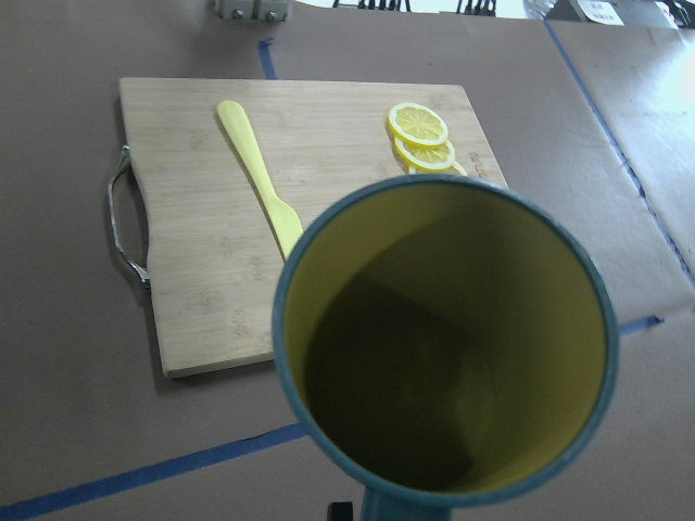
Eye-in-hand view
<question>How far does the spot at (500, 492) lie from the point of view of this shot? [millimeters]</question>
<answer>I'd say 96 millimeters.</answer>
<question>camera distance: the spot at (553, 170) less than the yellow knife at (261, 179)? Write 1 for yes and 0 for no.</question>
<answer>0</answer>
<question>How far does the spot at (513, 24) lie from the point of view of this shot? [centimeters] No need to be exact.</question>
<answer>About 64 centimeters from the camera.</answer>
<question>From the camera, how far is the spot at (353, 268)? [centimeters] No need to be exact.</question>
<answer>Roughly 15 centimeters.</answer>
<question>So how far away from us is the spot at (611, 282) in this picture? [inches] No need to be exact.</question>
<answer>Roughly 20 inches.</answer>
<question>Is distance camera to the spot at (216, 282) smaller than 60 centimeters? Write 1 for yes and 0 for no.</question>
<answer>1</answer>
